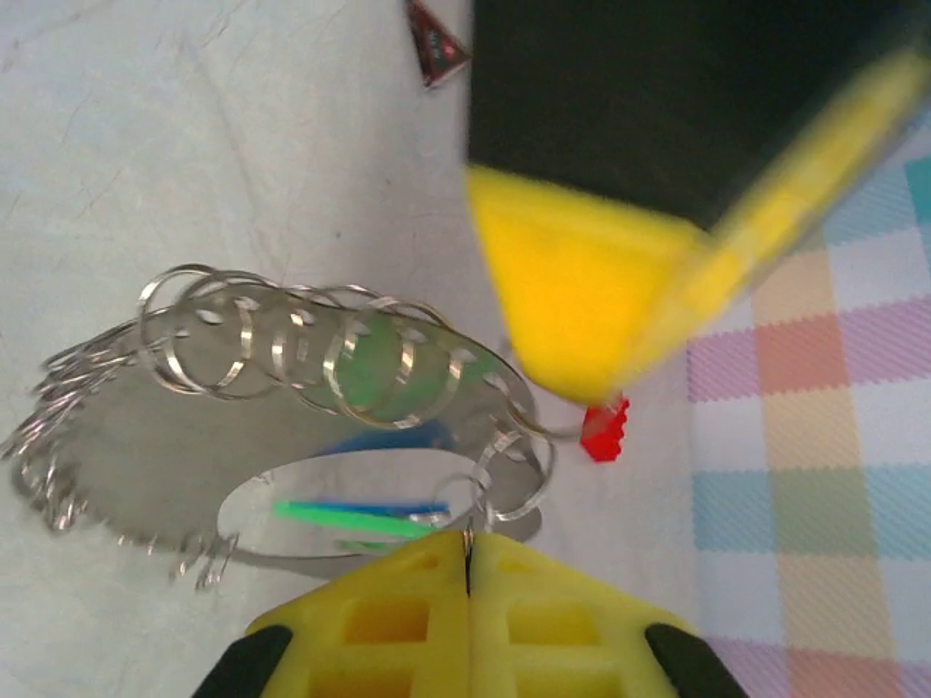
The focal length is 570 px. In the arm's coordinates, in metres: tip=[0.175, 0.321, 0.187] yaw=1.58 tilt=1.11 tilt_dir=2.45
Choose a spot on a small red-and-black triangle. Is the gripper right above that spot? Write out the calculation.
Small red-and-black triangle: pixel (441, 54)
Where the gripper would land: (75, 547)
Error right in the picture ≈ 0.168 m
Error up in the picture ≈ 0.326 m
Picture right, in the arm's axes = (cos(yaw), sin(yaw)) = (cos(1.58), sin(1.58)) = (-0.009, 1.000)
Picture up, in the arm's axes = (-sin(yaw), cos(yaw)) = (-1.000, -0.009)
Move = error right · picture right + error up · picture up = 0.168 · (-0.009, 1.000) + 0.326 · (-1.000, -0.009) = (-0.328, 0.165) m
Goal = tip + move = (0.175, 0.321) + (-0.328, 0.165) = (-0.153, 0.486) m
Distance to move = √((-0.328)² + 0.165²) = 0.367 m
Lined up (within 0.02 m)? 0.367 ≥ 0.02, so no
